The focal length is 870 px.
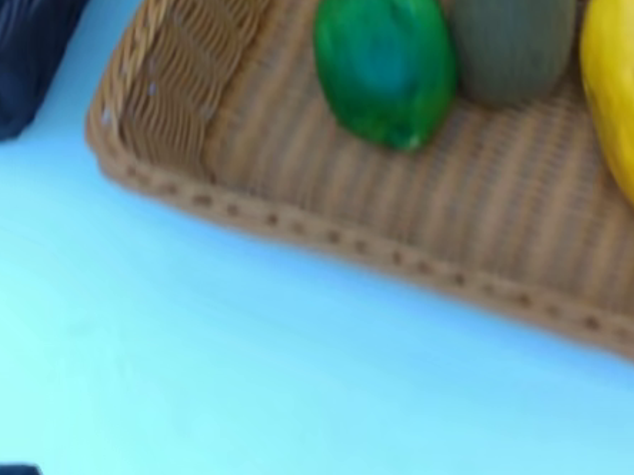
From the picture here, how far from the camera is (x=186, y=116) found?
1.388 ft

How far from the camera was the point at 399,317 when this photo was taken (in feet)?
1.340

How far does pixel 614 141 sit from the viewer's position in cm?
38.8

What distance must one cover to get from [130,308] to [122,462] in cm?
7.2

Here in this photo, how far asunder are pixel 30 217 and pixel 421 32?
0.677ft

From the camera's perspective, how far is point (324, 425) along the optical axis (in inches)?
15.25

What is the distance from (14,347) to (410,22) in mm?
233

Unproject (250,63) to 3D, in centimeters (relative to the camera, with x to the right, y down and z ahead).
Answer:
(-3.5, -9.1, 46.2)

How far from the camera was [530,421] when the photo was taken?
0.389m

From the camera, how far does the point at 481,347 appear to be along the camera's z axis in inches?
15.87

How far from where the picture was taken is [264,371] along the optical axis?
0.398m

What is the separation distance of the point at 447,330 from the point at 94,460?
170mm

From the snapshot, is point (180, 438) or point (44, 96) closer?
point (180, 438)

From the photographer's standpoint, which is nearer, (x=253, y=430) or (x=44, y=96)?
(x=253, y=430)

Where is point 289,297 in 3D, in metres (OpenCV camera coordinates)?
(-0.013, 0.029, 0.412)

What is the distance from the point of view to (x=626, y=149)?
1.255 feet

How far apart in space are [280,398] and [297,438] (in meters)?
0.020

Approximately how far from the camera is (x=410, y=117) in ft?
1.314

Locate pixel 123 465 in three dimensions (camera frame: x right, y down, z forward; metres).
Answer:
(-0.085, 0.100, 0.380)

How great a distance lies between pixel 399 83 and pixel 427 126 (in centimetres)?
2.7
